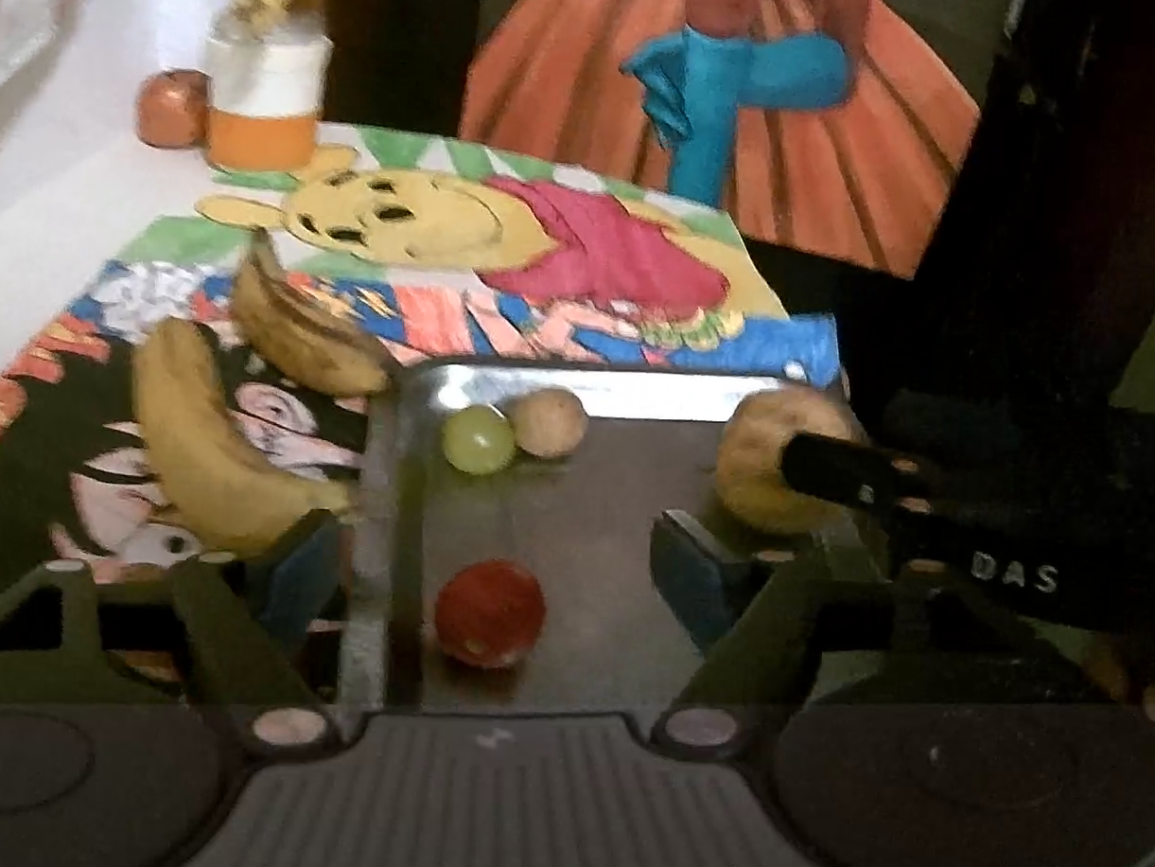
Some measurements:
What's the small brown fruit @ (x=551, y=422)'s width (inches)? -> 1.1 inches
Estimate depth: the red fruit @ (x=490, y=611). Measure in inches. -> 6.9 inches
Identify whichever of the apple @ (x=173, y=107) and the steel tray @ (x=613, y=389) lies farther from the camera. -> the apple
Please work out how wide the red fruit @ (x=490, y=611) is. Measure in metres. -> 0.030 metres
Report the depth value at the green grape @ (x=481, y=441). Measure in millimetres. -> 247 millimetres
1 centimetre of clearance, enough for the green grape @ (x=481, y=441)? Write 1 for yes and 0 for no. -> 0
